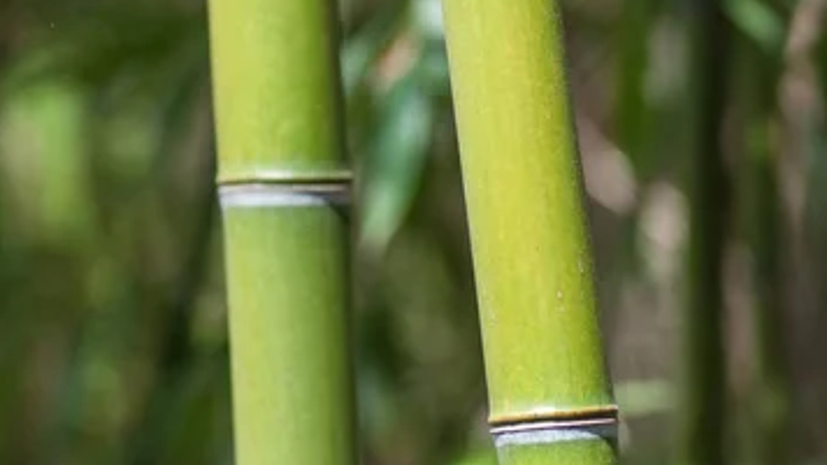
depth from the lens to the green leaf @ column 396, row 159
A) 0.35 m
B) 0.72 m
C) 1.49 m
C) 1.49 m

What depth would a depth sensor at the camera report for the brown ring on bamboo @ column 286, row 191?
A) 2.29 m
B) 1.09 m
B) 1.09 m

